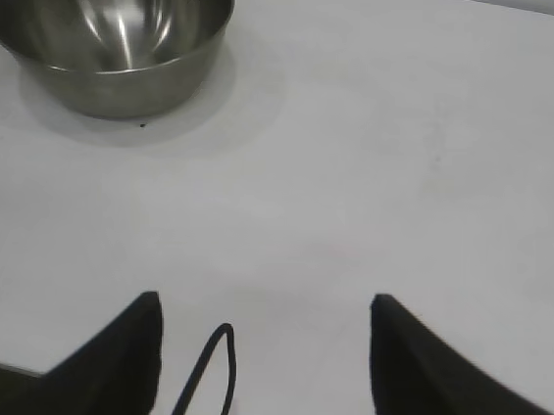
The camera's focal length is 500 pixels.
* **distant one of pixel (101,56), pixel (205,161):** pixel (101,56)
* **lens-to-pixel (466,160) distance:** 46.7 cm
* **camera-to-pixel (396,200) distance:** 43.1 cm
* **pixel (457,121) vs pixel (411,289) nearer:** pixel (411,289)
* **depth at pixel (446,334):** 36.0 cm
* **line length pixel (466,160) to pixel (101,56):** 37.9 cm
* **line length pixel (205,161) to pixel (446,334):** 23.8 cm
